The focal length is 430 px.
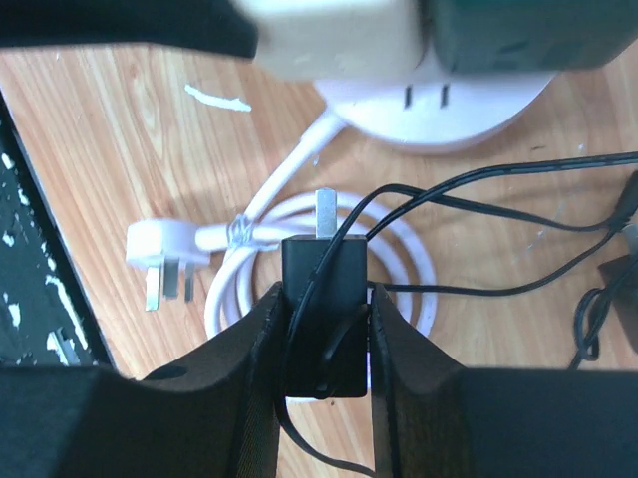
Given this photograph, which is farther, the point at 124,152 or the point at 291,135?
the point at 124,152

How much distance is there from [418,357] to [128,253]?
16.7 cm

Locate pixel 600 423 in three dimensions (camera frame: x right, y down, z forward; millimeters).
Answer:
(21, 14, 30)

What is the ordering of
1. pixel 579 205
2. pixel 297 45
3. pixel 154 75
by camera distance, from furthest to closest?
pixel 154 75 → pixel 579 205 → pixel 297 45

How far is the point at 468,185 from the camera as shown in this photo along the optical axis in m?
0.19

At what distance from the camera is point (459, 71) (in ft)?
0.43

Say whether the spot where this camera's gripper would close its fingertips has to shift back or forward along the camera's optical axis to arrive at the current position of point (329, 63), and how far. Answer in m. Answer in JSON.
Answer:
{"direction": "back", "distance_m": 0.025}

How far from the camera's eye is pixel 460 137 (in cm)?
14.6

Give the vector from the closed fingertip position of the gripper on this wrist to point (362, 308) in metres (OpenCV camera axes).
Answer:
(0.008, 0.001, -0.025)

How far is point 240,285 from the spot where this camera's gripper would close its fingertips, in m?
0.08

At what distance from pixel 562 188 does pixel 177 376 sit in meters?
0.17

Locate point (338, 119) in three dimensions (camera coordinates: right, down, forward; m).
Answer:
(0.009, -0.052, 0.187)

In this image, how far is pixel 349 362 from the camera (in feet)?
0.40

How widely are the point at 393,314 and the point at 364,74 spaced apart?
0.246 feet

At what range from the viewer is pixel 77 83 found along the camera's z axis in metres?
0.22

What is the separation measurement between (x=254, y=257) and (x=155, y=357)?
0.279 ft

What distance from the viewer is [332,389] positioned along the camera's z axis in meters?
0.12

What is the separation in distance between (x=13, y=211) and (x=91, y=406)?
0.834ft

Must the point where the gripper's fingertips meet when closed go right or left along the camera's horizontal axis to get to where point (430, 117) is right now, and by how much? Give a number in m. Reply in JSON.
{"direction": "right", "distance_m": 0.034}

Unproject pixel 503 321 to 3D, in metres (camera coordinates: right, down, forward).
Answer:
(0.086, 0.038, 0.194)

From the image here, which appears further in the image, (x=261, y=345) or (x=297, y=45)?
(x=297, y=45)

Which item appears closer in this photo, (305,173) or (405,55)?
(405,55)

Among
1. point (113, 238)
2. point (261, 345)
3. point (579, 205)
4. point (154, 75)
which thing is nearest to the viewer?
point (261, 345)

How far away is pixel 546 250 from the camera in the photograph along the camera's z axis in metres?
0.18

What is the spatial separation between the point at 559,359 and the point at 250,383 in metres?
0.17

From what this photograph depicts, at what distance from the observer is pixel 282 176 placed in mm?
197

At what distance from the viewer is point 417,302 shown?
0.660ft
